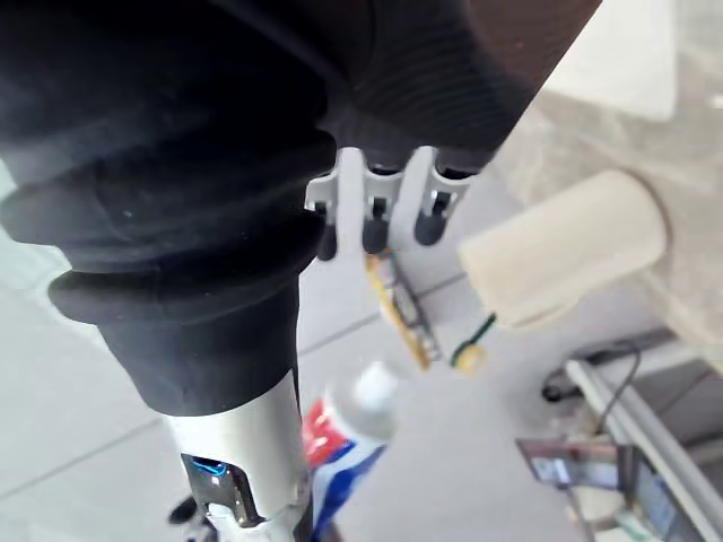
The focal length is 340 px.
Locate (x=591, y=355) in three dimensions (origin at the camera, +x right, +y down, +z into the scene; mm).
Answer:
(588, 171, 830)

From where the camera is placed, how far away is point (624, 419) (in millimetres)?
699

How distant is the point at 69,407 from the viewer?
89.1 cm

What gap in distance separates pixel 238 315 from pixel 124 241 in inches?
0.91

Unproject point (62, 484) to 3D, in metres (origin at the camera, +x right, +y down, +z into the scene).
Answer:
(-0.880, 0.615, 1.040)

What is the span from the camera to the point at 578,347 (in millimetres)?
830

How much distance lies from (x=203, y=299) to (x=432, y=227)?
0.353 feet

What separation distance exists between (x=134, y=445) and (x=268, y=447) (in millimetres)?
1135

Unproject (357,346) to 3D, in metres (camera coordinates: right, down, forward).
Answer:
(0.018, 0.146, 0.812)

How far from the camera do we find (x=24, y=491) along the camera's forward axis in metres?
1.04

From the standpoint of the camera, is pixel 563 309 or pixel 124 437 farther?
pixel 124 437

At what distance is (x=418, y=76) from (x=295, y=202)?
0.03m

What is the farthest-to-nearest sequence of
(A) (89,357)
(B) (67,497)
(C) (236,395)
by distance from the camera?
(B) (67,497), (A) (89,357), (C) (236,395)

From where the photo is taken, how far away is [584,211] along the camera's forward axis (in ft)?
0.72

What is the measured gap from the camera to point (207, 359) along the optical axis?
69 millimetres

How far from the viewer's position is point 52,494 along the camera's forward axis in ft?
3.47

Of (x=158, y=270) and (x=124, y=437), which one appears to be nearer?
(x=158, y=270)

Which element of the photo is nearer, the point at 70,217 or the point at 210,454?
the point at 70,217

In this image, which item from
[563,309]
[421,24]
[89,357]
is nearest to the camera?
[421,24]

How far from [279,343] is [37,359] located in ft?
3.40

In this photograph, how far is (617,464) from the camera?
0.76 meters

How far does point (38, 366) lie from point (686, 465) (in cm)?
139.5

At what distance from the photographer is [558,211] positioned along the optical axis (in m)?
0.23
